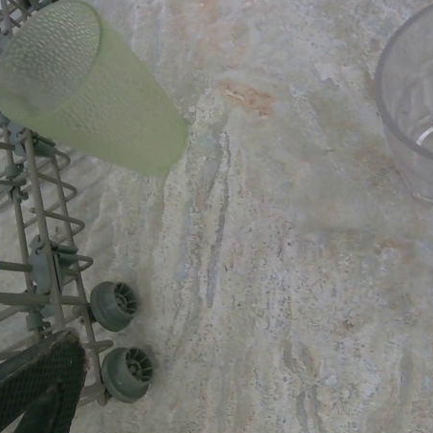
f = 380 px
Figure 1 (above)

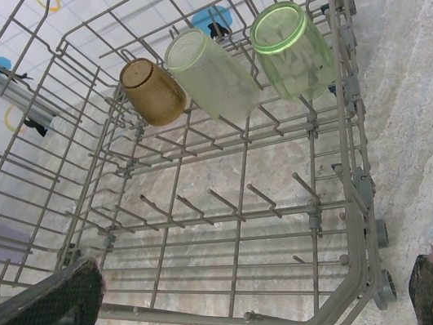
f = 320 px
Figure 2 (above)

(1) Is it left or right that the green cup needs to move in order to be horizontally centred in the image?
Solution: left
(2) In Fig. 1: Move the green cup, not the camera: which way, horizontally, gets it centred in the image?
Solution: right
